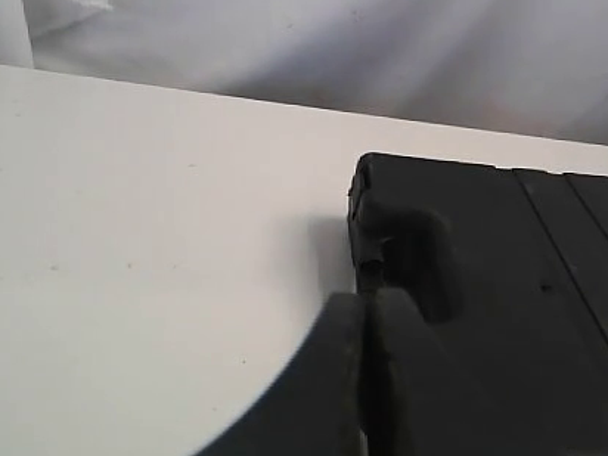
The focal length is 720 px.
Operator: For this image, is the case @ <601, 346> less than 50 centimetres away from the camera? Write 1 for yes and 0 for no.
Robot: 1
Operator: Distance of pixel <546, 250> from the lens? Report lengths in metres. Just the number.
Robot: 0.397
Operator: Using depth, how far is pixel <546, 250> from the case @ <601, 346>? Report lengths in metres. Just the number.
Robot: 0.078
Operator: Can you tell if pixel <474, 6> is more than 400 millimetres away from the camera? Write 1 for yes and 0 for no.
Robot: 1
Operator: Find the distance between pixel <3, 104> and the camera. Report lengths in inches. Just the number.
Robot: 24.4
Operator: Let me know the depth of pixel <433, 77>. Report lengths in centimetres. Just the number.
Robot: 83.6
